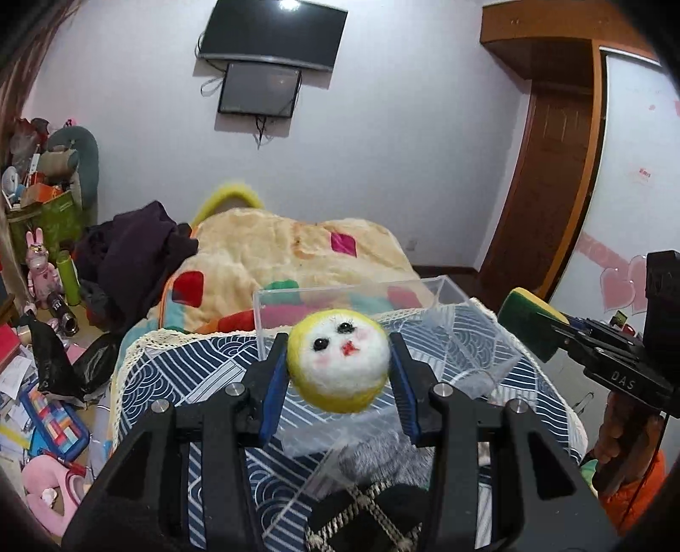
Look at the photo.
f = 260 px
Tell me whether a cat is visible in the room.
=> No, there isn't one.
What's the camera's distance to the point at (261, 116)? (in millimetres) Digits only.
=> 1177
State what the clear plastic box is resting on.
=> The clear plastic box is on the blue and white patterned cloth.
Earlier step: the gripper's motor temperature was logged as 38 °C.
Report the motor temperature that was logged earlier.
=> The logged motor temperature was 38 °C.
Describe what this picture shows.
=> A cluttered bedroom is seen from a gripper whose black jaws hold a round toy with a face in front of a clear plastic box, with a second gripper at the right.
